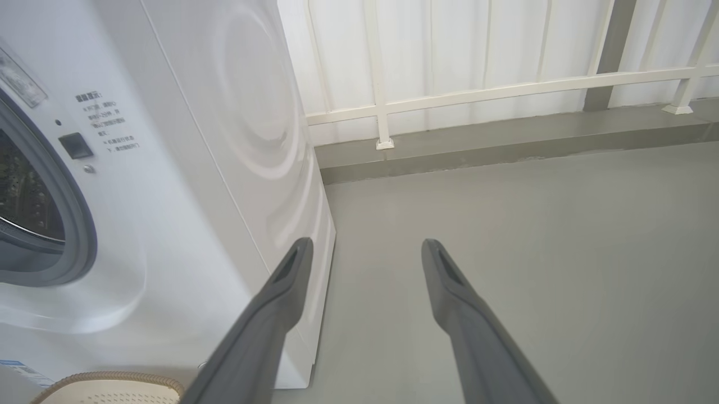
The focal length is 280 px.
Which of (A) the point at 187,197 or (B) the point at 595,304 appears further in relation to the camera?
(B) the point at 595,304

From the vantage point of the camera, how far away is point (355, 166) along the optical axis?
1.040 metres

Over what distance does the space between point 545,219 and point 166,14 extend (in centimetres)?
83.9

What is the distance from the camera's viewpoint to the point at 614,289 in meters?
0.518

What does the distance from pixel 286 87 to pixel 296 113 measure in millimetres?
54

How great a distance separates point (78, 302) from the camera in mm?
357

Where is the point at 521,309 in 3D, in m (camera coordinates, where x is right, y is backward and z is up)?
(0.310, -0.523, -0.204)

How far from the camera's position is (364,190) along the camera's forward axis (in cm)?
99.5

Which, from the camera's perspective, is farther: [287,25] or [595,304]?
[287,25]

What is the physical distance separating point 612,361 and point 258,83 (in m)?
0.682

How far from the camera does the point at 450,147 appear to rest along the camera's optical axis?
101.4cm

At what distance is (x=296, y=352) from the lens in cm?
41.7

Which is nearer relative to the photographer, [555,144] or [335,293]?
[335,293]

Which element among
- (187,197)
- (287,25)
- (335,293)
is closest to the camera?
(187,197)

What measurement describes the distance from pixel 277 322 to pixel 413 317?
53.1cm

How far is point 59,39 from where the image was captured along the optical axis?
0.555ft

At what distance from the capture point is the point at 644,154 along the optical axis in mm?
859

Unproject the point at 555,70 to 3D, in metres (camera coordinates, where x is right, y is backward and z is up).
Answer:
(0.676, -0.927, 0.455)

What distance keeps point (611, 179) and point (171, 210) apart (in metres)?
1.077

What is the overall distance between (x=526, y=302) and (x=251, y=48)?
2.091 feet

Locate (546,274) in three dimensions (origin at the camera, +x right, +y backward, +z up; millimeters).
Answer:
(395, -575, -152)

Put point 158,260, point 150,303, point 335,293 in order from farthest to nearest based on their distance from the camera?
point 335,293
point 150,303
point 158,260

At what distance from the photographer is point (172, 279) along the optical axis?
296 millimetres
